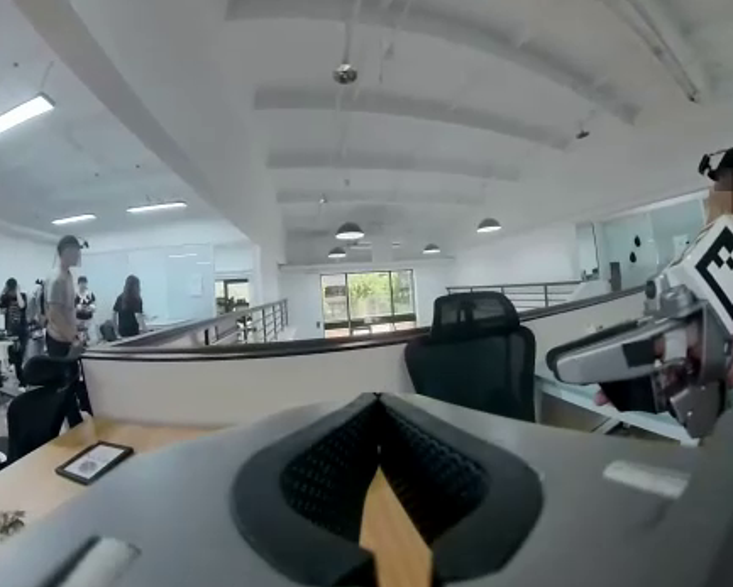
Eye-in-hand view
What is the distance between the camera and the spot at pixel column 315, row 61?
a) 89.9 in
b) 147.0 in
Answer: a)
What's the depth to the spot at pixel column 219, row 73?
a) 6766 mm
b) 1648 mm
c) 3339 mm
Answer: b)
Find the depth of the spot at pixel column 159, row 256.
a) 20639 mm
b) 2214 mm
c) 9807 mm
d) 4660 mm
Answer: d)
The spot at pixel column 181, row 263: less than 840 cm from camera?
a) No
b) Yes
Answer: b)
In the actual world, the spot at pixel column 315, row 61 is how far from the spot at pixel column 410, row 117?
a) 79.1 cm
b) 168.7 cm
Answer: b)
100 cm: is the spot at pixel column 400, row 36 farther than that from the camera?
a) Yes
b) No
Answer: a)
